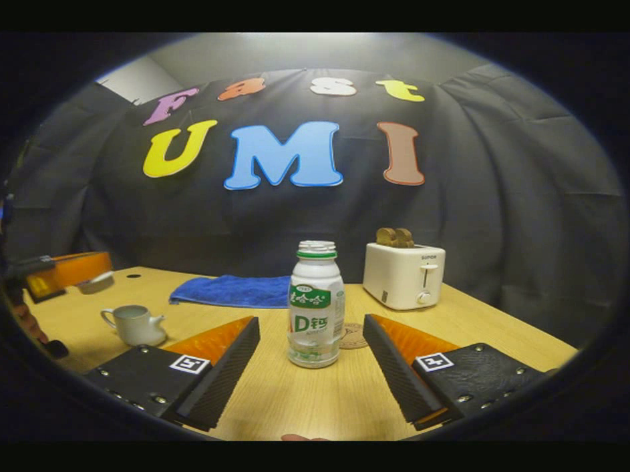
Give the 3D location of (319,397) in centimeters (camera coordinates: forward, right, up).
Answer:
(13.9, 1.1, -18.6)

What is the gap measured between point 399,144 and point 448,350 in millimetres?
665

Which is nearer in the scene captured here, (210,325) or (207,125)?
(210,325)

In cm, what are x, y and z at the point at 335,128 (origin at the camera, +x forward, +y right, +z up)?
(55.0, 7.5, 39.2)

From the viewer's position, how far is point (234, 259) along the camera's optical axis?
582 millimetres

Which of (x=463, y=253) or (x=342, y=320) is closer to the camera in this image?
(x=342, y=320)

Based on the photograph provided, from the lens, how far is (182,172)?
22.15 inches

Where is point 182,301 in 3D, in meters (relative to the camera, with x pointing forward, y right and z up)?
(0.355, -0.293, -0.161)

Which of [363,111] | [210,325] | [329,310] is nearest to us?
[329,310]

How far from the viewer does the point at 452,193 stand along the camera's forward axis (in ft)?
1.80

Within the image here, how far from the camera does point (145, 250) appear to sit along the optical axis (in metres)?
0.59

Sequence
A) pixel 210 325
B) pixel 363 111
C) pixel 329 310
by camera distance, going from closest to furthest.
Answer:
pixel 329 310, pixel 210 325, pixel 363 111

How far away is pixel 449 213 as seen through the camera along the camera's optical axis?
0.56 m

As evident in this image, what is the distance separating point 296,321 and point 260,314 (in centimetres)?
19.5

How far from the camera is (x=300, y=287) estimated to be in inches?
7.39

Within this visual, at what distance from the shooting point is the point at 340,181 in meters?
0.56

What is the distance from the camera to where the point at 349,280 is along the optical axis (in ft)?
1.92

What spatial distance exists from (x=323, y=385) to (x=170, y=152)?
89.2 centimetres

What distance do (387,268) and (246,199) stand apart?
436 millimetres

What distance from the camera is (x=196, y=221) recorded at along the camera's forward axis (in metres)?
0.58

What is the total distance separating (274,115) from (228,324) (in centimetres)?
69.4

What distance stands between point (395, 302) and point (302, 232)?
1.082 ft
